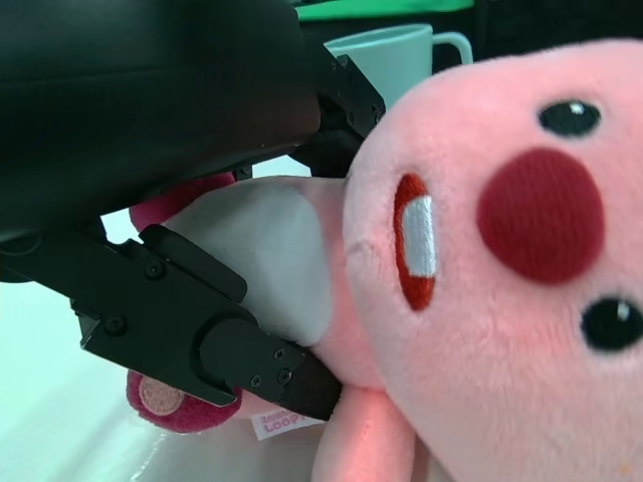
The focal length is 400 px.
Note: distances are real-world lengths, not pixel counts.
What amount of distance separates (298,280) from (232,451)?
0.09 metres

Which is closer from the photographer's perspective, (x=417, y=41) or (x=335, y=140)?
(x=335, y=140)

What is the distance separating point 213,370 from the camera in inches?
3.39

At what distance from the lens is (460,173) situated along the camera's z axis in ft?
0.23

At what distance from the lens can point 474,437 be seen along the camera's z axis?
0.07 m

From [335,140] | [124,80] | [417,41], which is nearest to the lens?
[124,80]

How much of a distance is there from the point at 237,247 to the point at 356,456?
0.177 feet

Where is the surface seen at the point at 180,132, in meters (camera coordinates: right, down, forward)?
(-0.024, -0.018, 0.066)

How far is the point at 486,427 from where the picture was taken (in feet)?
0.22

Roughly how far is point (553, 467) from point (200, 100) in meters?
0.08

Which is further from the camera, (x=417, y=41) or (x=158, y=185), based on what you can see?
(x=417, y=41)

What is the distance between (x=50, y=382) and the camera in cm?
18.9

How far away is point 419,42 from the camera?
239 mm

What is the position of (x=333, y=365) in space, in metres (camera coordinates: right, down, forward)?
(0.001, 0.030, 0.096)

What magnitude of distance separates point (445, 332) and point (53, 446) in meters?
0.17

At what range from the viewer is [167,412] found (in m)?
0.09

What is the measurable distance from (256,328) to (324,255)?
0.02m

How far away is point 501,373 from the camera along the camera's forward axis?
0.06 metres

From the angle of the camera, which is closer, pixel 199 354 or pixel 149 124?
pixel 149 124

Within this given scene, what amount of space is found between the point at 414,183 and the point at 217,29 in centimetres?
4.4

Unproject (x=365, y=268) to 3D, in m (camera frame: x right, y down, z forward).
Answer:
(0.008, 0.005, 0.079)

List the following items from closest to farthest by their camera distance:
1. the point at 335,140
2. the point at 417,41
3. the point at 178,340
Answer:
the point at 178,340 → the point at 335,140 → the point at 417,41

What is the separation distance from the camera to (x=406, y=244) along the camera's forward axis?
0.242 ft
